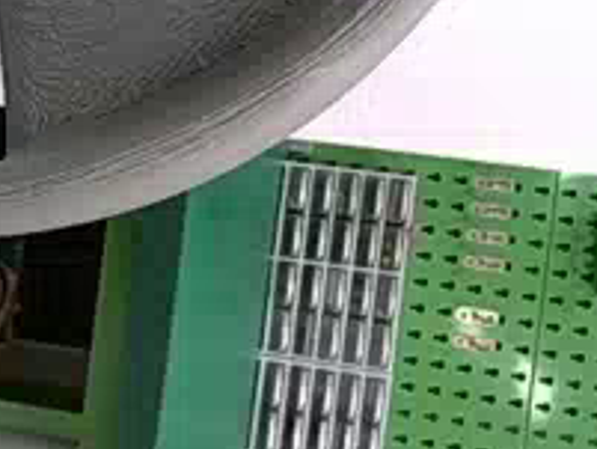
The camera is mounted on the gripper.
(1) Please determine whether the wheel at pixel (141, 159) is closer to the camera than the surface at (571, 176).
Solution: Yep
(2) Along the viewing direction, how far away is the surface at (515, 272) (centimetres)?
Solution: 122.7 centimetres
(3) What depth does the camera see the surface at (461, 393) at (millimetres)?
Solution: 1230 millimetres
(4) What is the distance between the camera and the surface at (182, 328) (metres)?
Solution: 0.384 metres
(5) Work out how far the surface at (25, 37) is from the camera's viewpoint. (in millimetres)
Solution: 139 millimetres
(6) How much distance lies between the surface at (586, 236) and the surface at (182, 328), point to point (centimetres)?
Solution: 103.0 centimetres
